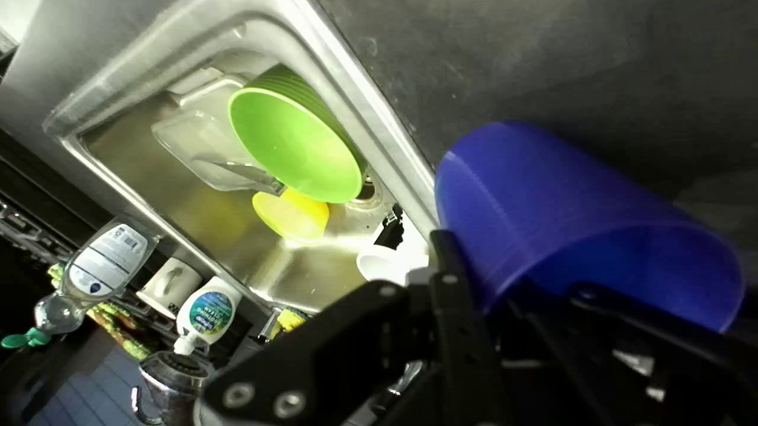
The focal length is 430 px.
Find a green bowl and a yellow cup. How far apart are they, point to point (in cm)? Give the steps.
Green bowl: at (291, 132), depth: about 41.1 cm
Yellow cup: at (296, 215), depth: about 63.0 cm
Gap across the image: about 8.8 cm
Depth gap = 63.0 - 41.1 = 21.9 cm
Total distance = sqrt(gap across the image^2 + depth gap^2) = sqrt(8.8^2 + 21.9^2) = 23.6 cm
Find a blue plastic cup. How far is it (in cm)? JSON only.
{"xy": [553, 220], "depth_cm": 12.2}
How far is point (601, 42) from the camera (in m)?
0.160
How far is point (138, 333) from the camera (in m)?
1.084
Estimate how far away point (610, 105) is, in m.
0.177
